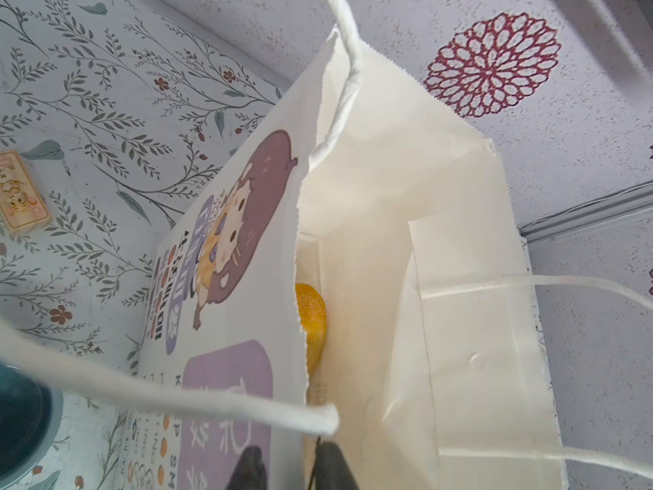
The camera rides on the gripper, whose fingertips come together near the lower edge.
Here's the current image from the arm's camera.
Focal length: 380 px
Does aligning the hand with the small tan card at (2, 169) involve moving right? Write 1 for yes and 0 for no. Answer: 0
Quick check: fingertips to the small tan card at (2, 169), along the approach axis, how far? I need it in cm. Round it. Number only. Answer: 23
